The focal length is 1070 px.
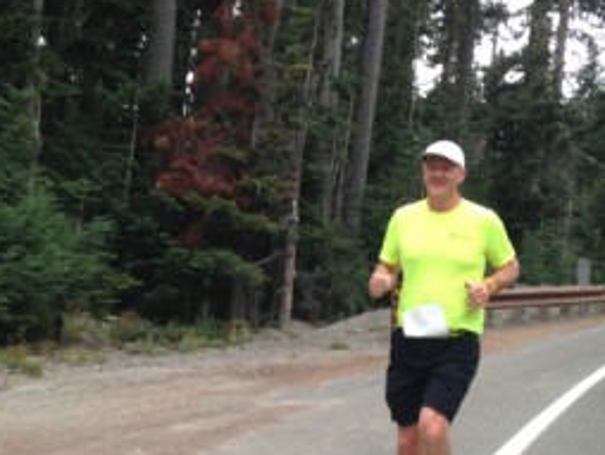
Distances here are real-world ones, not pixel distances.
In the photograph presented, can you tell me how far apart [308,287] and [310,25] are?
613 cm

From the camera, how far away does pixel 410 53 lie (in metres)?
44.2

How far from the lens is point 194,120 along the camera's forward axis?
20.8m

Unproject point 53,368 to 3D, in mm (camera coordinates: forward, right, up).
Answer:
(12361, -2909, -1644)

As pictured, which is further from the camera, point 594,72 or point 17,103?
point 594,72

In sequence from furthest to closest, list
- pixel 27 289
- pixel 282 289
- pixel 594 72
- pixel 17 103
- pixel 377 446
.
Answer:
pixel 594 72, pixel 282 289, pixel 17 103, pixel 27 289, pixel 377 446

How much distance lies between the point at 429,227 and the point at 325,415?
15.0 feet

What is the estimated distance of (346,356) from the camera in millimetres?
15325

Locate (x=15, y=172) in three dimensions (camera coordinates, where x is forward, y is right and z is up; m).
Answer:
(15.53, -4.18, 0.79)

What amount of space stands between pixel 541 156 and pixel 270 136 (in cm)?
2222

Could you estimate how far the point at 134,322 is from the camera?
60.3 feet

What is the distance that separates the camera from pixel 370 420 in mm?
9542

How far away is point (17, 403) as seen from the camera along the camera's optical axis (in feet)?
31.5

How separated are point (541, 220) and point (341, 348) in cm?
2630

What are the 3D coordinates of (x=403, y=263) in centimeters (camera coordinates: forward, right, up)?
(557, 53, -19)

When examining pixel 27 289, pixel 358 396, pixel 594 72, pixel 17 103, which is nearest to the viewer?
pixel 358 396

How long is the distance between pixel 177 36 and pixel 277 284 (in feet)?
33.0

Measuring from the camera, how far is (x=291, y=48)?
2078 centimetres

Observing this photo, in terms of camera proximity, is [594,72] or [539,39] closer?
[539,39]

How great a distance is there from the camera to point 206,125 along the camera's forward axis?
20.9 meters

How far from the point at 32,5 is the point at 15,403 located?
17.4 metres

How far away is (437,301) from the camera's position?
5.40m

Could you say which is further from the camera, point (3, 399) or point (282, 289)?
point (282, 289)
